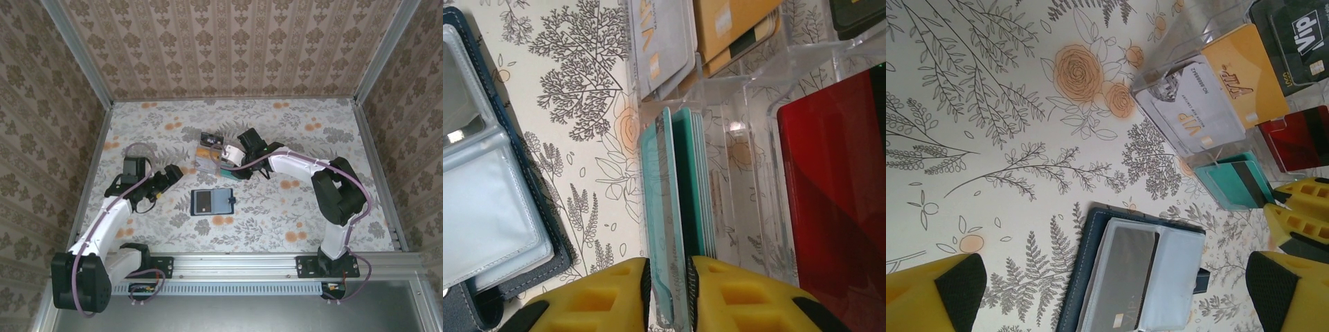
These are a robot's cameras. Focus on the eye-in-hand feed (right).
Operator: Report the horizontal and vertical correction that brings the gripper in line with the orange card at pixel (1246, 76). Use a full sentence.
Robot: In its own frame, the gripper should go toward the orange card at pixel (1246, 76) by 98 mm right and 46 mm up.
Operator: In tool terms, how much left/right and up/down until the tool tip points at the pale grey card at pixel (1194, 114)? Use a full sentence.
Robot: The lateral and vertical move bringing the gripper in line with the pale grey card at pixel (1194, 114) is 67 mm right and 14 mm up.
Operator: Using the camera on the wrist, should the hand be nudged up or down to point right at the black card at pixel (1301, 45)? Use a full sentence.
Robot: For pointing at the black card at pixel (1301, 45), the required shift in the wrist image is up.
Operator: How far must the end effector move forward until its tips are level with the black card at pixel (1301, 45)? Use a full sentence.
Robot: Looking down the gripper's axis, the fingertips are behind the black card at pixel (1301, 45) by 151 mm.
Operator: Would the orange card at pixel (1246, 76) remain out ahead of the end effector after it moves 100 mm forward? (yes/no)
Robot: Yes.
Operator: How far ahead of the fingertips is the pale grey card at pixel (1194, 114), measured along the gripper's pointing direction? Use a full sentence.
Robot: The forward distance from the fingertips along the tool axis to the pale grey card at pixel (1194, 114) is 147 mm.
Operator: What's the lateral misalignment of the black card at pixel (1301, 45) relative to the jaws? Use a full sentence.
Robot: The side offset from the fingertips to the black card at pixel (1301, 45) works out to 142 mm right.
